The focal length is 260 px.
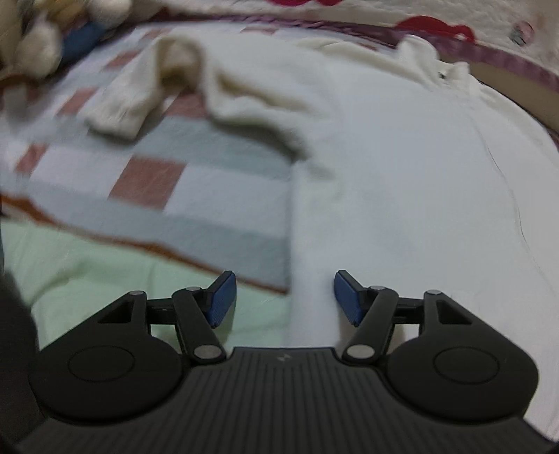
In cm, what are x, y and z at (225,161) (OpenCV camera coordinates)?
(-5.4, -5.3, 24.4)

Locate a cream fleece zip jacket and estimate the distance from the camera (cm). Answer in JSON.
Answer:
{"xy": [391, 168], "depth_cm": 23.4}

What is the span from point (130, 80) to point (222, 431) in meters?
0.32

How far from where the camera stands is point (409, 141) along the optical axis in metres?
0.26

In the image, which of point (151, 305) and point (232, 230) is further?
point (232, 230)

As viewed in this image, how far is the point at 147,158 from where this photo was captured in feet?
0.78

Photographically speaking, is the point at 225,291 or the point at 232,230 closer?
the point at 225,291

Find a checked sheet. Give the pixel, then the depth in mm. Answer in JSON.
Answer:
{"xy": [147, 182], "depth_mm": 225}

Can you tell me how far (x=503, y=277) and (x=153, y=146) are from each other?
392 millimetres

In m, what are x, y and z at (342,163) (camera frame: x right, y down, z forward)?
(0.053, -0.046, 0.222)

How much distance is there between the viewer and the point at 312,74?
28.3cm

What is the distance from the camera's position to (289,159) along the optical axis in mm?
252

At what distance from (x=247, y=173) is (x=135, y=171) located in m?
0.12

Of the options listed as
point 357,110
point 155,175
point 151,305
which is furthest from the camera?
point 357,110

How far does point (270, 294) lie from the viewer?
18.2cm

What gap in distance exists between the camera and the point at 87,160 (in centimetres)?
23.3

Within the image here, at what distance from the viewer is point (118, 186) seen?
8.66 inches

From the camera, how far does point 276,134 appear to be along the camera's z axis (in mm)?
265

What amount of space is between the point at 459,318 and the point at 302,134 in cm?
20.7
